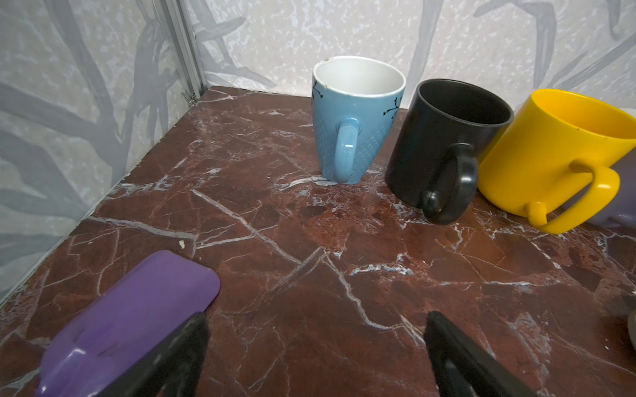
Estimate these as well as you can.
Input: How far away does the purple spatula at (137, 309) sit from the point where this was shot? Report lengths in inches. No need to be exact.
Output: 6
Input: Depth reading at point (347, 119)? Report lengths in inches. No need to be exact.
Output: 7
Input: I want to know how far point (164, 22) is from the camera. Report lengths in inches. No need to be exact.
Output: 13
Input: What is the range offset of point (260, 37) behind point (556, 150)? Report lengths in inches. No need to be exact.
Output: 7
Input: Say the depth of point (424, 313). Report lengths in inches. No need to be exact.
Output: 7
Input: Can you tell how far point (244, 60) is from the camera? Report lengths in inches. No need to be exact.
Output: 16
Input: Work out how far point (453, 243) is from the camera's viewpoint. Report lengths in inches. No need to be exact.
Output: 8
